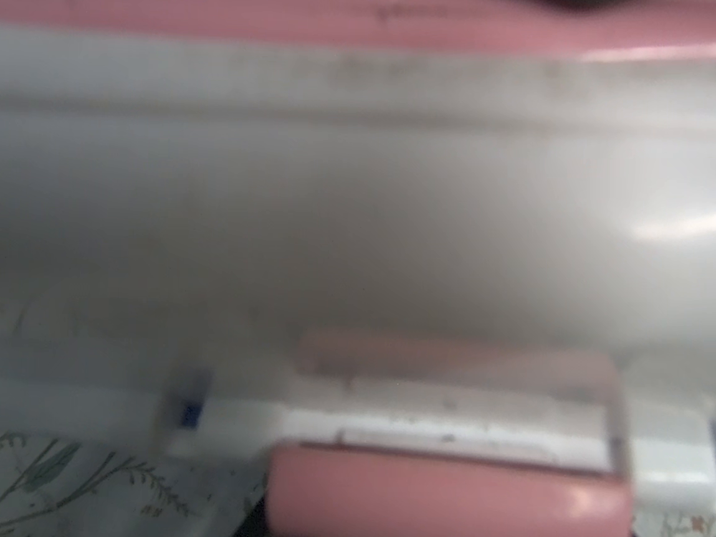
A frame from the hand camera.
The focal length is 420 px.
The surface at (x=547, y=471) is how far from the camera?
Approx. 5.7 cm
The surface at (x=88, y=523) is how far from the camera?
Approx. 15.0 cm
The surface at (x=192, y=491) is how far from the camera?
Approx. 14.7 cm
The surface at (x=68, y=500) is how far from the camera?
Approx. 15.4 cm
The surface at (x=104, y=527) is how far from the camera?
Approx. 14.9 cm
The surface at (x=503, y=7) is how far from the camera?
Approx. 3.8 cm
